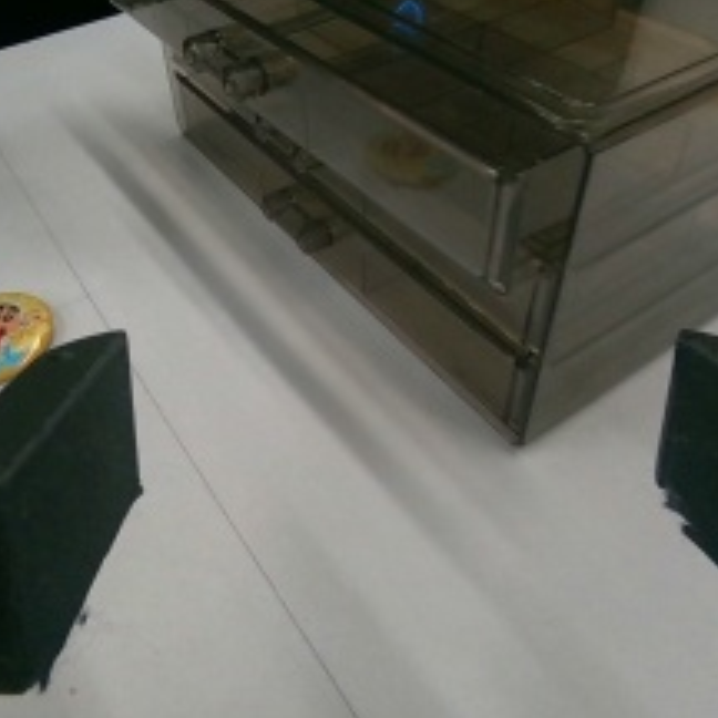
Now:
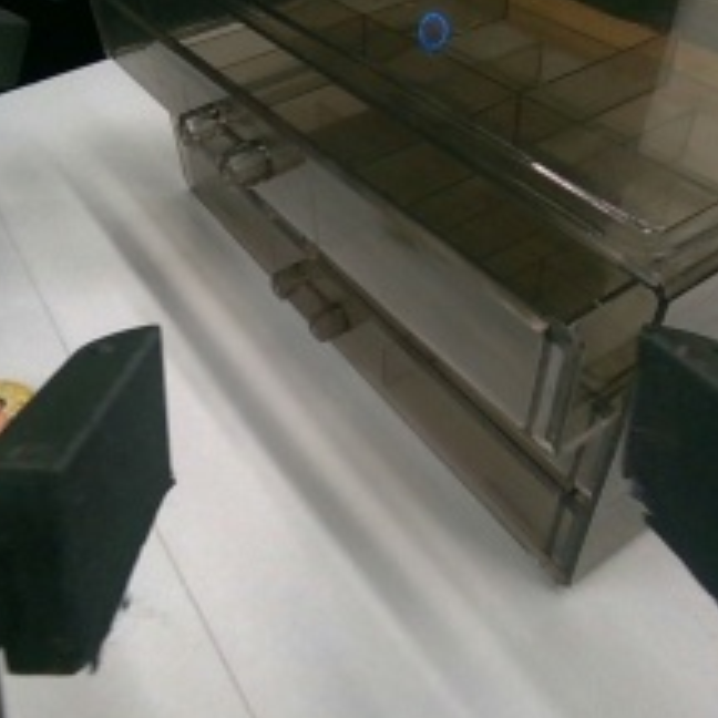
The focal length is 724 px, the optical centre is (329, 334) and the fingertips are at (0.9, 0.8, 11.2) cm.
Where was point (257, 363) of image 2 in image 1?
[247, 277]
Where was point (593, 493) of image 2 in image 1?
[540, 351]
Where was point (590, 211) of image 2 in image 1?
[539, 94]
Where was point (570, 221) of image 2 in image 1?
[523, 103]
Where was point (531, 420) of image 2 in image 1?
[487, 266]
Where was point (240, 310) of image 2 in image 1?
[231, 235]
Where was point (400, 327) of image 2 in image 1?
[380, 235]
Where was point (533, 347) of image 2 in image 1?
[488, 197]
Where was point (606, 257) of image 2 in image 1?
[549, 125]
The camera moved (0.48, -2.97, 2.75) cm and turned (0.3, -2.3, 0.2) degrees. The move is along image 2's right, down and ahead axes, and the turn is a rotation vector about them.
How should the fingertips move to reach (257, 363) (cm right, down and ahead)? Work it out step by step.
Same point in image 1: (247, 277)
Lens distortion: small
Corrected for the turn = (247, 277) rotated by (-0.3, 2.3, -0.2) degrees = (276, 281)
Parallax in y = 281 - 363 = -82 px
Pixels from centre = 281 - 334 = -53 px
Depth = (focal length · move down - pixels from centre · move ahead) / parallax = (724 · (-2.97) - (-53) · 2.75) / (-82) = (-2150.28 - (-145.75)) / (-82) = -2004.53 / (-82) = 24.4 cm
Right of the camera = (x - centre x) · depth / focal length = (257 - 329) · 24.4 / 724 = -2.4 cm
Down from the camera = (y - centre y) · depth / focal length = (363 - 334) · 24.4 / 724 = 1.0 cm
From the fingertips = (right, down, depth) - fingertips = (-2.4, 1.0, 24.4) - (0.9, 0.8, 11.2) = (-3.3, 0.2, 13.2) cm
Between the fingers? no
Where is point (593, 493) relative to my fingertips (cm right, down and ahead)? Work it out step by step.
Same point in image 1: (540, 351)
Lens distortion: small
Corrected for the turn = (540, 351) rotated by (-0.3, 2.3, -0.2) degrees = (572, 354)
Parallax in y = 354 - 493 = -139 px
Pixels from centre = 354 - 334 = 20 px
Depth = (focal length · move down - pixels from centre · move ahead) / parallax = (724 · (-2.97) - 20 · 2.75) / (-139) = (-2150.28 - 55) / (-139) = -2205.28 / (-139) = 15.9 cm
Right of the camera = (x - centre x) · depth / focal length = (593 - 329) · 15.9 / 724 = 5.8 cm
Down from the camera = (y - centre y) · depth / focal length = (493 - 334) · 15.9 / 724 = 3.5 cm
From the fingertips = (right, down, depth) - fingertips = (5.8, 3.5, 15.9) - (0.9, 0.8, 11.2) = (4.9, 2.7, 4.7) cm
Between the fingers? no
